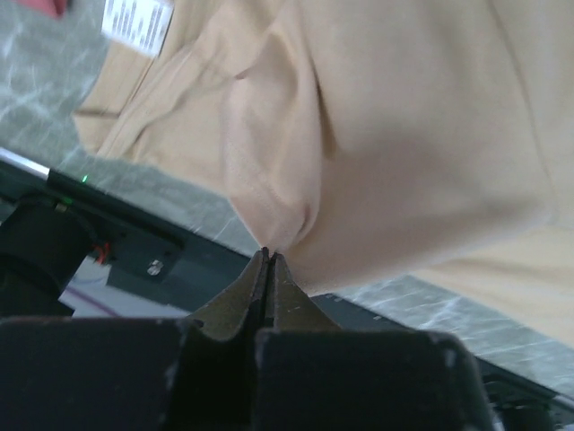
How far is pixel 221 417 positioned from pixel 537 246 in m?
0.31

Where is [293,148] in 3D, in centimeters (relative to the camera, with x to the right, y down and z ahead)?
(0.4, -3.6, 18.4)

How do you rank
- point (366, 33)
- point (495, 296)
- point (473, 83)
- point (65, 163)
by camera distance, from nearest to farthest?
1. point (366, 33)
2. point (473, 83)
3. point (65, 163)
4. point (495, 296)

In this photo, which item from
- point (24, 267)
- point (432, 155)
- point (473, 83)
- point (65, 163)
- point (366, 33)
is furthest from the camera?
point (65, 163)

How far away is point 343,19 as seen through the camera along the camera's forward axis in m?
0.17

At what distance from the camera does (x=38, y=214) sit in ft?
0.87

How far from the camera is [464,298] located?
13.33 inches

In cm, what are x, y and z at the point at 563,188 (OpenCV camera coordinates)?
(18.3, -2.0, 22.9)

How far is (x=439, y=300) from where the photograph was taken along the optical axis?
0.34m

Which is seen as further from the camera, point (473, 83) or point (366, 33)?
point (473, 83)

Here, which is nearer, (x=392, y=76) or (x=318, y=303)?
(x=392, y=76)

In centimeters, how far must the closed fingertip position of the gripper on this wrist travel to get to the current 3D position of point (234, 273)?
19.9

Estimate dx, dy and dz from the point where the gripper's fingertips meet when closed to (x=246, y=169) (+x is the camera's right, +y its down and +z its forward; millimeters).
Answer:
(-14, -43, 32)

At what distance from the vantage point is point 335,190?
0.21 meters

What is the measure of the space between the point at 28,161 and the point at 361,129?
0.25 metres

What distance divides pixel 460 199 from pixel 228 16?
0.18 meters

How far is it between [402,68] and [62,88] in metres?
0.21

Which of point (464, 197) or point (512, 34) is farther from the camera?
point (464, 197)

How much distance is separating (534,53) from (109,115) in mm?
248

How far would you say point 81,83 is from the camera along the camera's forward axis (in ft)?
0.72

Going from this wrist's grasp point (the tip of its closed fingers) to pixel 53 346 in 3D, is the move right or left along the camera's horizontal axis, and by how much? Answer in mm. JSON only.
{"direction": "left", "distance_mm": 16}

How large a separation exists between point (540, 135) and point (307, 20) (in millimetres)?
154

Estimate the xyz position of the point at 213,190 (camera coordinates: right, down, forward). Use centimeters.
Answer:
(-5.5, -2.1, 26.9)

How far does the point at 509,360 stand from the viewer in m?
0.41

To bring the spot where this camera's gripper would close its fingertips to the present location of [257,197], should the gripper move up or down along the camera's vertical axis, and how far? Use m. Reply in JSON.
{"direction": "up", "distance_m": 0.028}

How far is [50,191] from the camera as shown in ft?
0.91

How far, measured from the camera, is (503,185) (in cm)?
22.7
